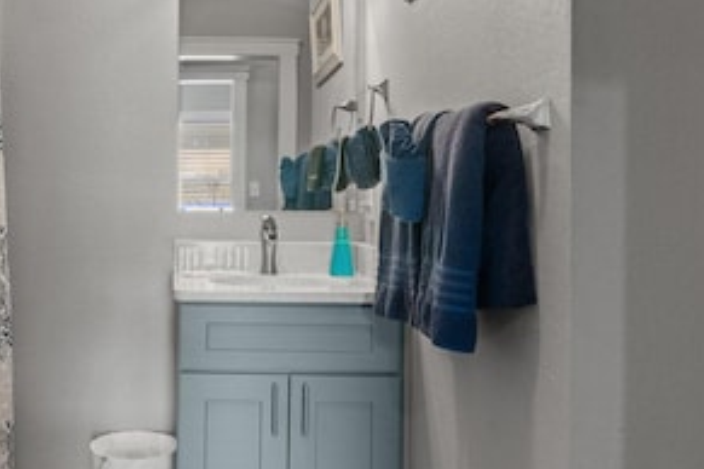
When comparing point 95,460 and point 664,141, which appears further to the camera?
point 95,460

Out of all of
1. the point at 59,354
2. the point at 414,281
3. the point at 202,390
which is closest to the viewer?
the point at 414,281

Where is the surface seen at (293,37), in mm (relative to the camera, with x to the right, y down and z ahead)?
(-201, -664, 2750)

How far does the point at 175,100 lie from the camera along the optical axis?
8.74 ft

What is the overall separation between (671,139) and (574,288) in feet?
0.91

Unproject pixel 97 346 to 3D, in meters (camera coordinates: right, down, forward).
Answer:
(-0.85, 0.38, 2.64)

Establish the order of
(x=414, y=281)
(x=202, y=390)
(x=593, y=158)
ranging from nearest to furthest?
(x=593, y=158) < (x=414, y=281) < (x=202, y=390)

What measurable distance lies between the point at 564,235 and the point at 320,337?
100 centimetres

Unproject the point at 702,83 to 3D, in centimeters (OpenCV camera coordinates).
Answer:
(53, -24, 140)

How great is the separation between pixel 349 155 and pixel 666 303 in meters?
1.16

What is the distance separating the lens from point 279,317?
7.29 feet

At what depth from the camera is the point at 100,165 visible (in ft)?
8.64

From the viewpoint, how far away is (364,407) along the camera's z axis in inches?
89.9

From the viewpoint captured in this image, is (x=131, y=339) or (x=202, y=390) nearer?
(x=202, y=390)

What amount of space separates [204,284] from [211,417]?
0.40m

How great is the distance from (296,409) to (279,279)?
1.71ft

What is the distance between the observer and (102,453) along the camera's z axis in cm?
246

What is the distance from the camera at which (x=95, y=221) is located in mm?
2637

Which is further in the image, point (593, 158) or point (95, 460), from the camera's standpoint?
point (95, 460)

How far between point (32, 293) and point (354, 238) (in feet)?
3.60

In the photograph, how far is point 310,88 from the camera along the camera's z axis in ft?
9.02

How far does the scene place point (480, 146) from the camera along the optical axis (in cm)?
151

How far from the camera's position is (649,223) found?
1390 mm
